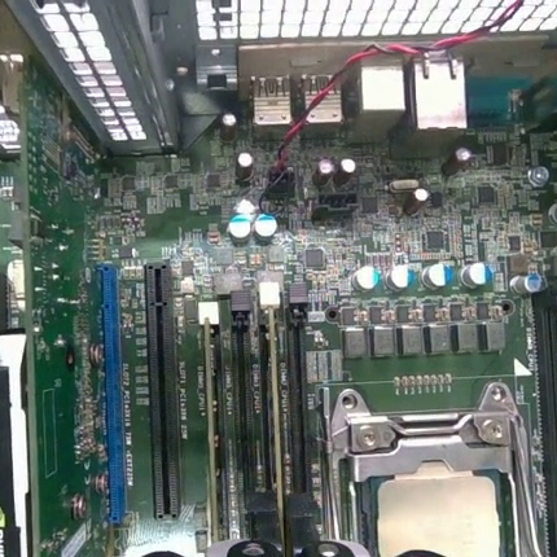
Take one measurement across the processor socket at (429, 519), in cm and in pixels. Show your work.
True size: about 4.3 cm
Endpoints: (378, 519), (498, 519)
Apparent size = 498 - 378 = 120 px
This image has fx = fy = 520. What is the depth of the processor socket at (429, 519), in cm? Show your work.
Depth = focal length * true size / apparent size = 520 * 4.3 / 120 = 18.6 cm
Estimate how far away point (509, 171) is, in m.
0.20
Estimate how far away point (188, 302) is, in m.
0.19
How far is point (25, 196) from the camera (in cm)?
11.9
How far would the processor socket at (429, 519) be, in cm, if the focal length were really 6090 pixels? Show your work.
Depth = focal length * true size / apparent size = 6090 * 4.3 / 120 = 218.2 cm
